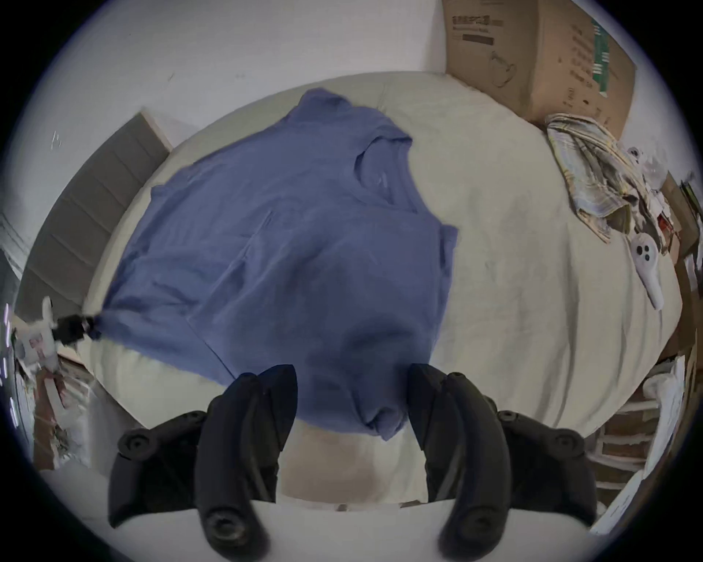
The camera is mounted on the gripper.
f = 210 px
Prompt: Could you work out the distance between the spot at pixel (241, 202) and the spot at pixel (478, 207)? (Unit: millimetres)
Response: Around 311 mm, point to point.

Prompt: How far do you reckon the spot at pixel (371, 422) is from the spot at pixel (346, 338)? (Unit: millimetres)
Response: Estimated: 68 mm.

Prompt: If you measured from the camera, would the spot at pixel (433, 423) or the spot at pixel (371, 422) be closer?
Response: Should be the spot at pixel (433, 423).

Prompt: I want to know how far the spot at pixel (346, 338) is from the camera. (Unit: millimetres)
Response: Its depth is about 161 mm.

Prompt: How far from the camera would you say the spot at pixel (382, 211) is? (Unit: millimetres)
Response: About 210 mm from the camera.

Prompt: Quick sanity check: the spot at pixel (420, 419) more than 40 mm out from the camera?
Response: yes

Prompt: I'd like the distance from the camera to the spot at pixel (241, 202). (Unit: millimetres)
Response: 266 mm from the camera.

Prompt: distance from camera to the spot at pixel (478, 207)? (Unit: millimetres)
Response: Depth: 187 mm.

